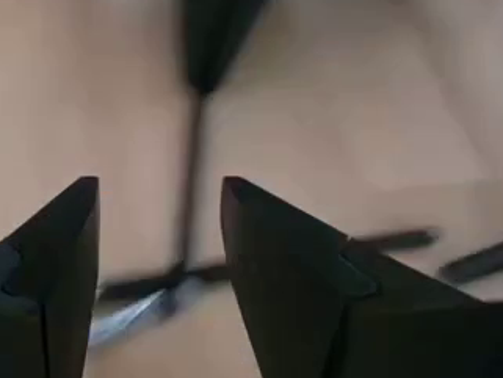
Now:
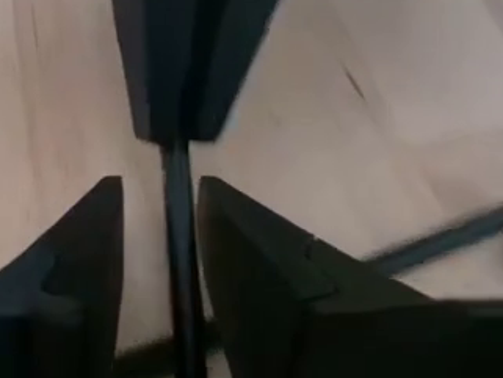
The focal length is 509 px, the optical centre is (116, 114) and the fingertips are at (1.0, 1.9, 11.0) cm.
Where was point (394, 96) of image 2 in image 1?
[360, 153]
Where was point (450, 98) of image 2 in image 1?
[404, 158]
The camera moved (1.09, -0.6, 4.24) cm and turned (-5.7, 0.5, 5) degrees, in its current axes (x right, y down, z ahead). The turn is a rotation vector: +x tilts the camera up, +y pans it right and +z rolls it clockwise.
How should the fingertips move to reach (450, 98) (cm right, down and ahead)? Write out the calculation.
Same point in image 1: (404, 158)
Lens distortion: small
Corrected for the turn = (404, 158) rotated by (5.7, -0.5, -5) degrees = (398, 82)
Shift in x = 398 - 450 = -52 px
Pixels from centre = 398 - 116 = 282 px
Depth = (focal length * move right - pixels from centre * move ahead) / shift = (509 * 1.09 - 282 * 4.24) / (-52) = (554.81 - 1195.68) / (-52) = -640.87 / (-52) = 12.3 cm
Right of the camera = (x - centre x) * depth / focal length = (450 - 116) * 12.3 / 509 = 8.1 cm
Down from the camera = (y - centre y) * depth / focal length = (98 - 114) * 12.3 / 509 = -0.4 cm
From the fingertips = (right, down, depth) - fingertips = (8.1, -0.4, 12.3) - (1.0, 1.9, 11.0) = (7.1, -2.3, 1.3) cm
If I closed now, would that point be between the fingertips? no
